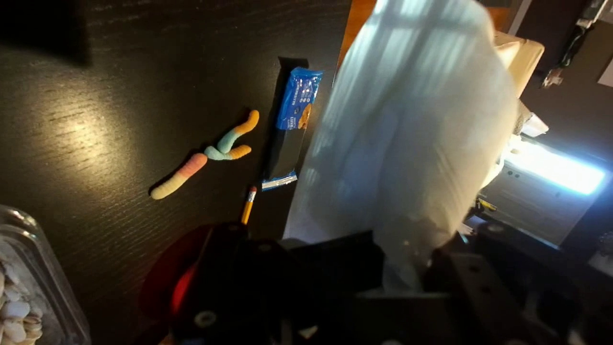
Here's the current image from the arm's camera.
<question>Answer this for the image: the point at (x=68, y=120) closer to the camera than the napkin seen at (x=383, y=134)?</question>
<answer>no</answer>
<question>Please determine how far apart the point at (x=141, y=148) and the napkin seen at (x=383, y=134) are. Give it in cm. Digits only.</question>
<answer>20.7</answer>
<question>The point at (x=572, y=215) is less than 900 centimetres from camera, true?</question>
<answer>yes</answer>
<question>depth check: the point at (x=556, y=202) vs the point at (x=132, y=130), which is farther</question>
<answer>point at (x=556, y=202)</answer>
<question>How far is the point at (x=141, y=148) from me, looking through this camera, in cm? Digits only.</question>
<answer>26.4</answer>
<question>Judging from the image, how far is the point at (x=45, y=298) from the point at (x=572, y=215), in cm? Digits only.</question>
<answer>604.6</answer>
